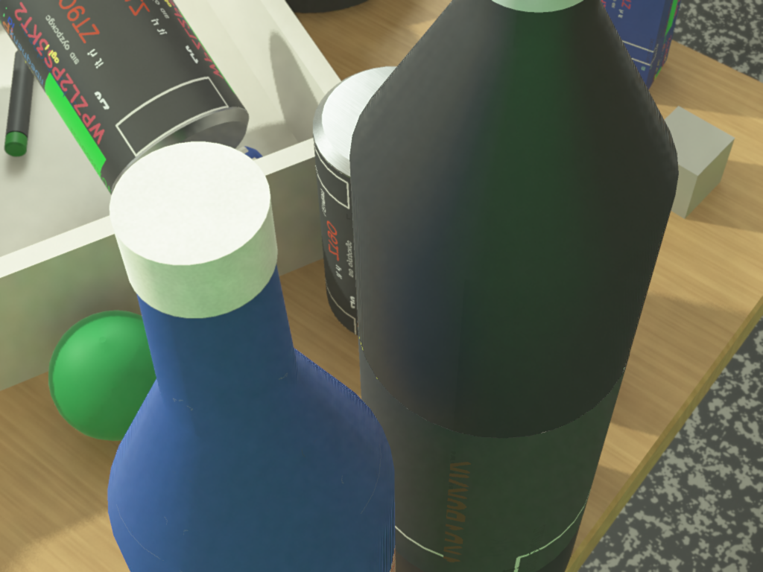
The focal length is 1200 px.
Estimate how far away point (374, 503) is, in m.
0.304
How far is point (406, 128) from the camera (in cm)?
29.6
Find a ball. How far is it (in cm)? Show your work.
Position in the image: (102, 373)
Edge pixels: (71, 424), (133, 312)
Span in the image = √((133 − 71)² + (424 − 312)²) = 128 px
True span ≈ 5.4 cm
Distance = focal length × true span ÷ span in the image = 1200 × 5.4 ÷ 128 = 50.6 cm
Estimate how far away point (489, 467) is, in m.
0.374
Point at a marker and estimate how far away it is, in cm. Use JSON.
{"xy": [19, 108], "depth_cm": 63.7}
